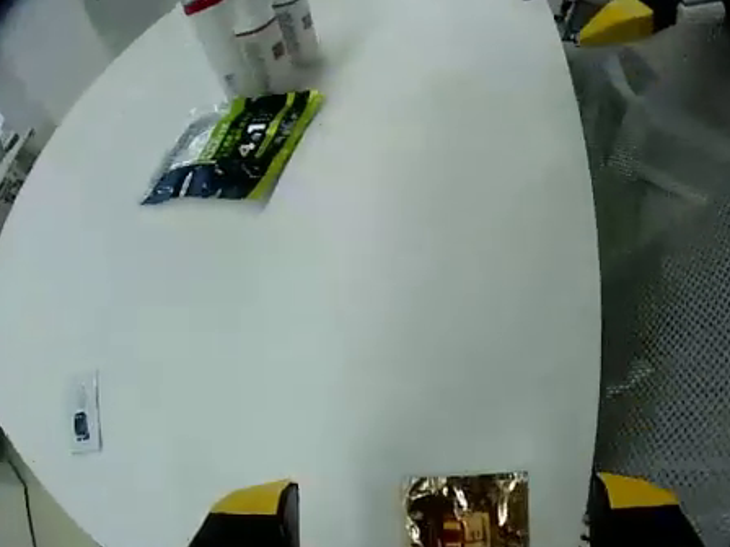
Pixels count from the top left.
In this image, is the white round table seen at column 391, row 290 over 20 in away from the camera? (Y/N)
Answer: N
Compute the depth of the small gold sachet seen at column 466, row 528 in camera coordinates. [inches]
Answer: ~4.9 in
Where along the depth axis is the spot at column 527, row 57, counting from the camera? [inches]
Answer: ~10.5 in
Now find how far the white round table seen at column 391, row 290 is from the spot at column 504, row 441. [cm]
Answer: ~9.7 cm
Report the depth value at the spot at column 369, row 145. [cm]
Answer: ~23.4 cm
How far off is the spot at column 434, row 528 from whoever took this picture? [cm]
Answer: ~12.7 cm
